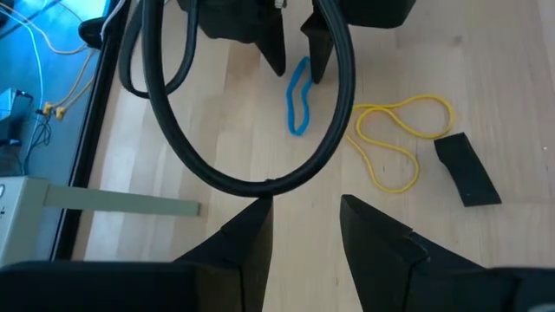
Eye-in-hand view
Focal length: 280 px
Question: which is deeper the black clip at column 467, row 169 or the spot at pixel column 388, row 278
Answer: the black clip at column 467, row 169

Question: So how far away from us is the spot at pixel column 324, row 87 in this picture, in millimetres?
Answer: 265 millimetres

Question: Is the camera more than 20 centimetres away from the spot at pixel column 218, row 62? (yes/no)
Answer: yes

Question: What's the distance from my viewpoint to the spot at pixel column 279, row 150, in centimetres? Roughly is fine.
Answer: 27 centimetres

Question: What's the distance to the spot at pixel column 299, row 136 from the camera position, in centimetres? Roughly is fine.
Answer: 26 centimetres

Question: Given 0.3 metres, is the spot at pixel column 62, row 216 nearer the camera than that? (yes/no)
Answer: no

